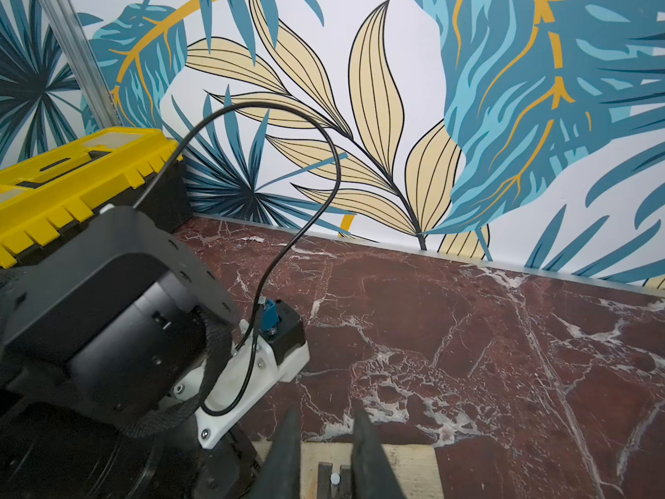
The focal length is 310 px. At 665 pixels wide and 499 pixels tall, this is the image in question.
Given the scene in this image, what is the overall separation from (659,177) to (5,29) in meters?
0.992

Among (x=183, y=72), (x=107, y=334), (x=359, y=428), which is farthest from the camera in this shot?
(x=183, y=72)

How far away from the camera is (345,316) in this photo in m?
0.444

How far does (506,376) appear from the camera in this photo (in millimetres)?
365

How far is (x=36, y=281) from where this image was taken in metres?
0.113

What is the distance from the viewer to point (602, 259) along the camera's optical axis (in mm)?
485

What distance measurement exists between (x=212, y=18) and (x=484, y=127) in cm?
44.4

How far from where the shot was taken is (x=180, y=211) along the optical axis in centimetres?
62.3

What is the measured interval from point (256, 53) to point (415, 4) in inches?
9.66

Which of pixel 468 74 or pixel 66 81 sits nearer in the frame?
pixel 468 74

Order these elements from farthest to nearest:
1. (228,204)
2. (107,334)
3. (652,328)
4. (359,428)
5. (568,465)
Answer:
(228,204) > (652,328) > (568,465) > (107,334) > (359,428)

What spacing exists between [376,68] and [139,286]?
44.2cm

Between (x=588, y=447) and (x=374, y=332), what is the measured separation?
0.776ft

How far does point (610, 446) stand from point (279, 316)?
0.348m

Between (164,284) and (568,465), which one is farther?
(568,465)

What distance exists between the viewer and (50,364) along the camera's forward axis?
104 millimetres

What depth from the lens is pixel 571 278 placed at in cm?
48.8

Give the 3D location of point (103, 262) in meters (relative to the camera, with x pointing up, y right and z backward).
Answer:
(-0.004, -0.078, -0.102)

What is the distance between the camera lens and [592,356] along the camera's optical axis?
38.0 centimetres

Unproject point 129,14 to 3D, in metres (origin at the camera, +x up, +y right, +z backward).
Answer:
(0.377, -0.350, -0.515)

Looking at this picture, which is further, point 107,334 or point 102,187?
point 102,187

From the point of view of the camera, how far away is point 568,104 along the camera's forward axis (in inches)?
15.72

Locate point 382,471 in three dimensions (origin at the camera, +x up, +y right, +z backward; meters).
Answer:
(-0.042, 0.010, -0.062)
